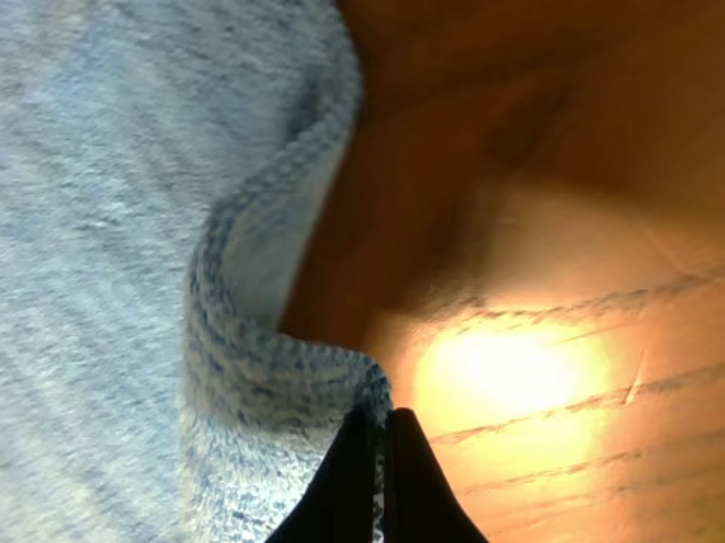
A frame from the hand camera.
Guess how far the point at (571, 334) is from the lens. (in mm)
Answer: 106 millimeters
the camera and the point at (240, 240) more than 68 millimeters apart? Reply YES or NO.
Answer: YES
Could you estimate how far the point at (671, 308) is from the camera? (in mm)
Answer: 98 millimeters
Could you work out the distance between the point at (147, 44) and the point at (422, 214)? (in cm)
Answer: 6.7 centimeters
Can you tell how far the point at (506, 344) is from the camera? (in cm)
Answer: 11.1 centimeters
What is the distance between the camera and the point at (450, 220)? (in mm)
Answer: 103 millimeters
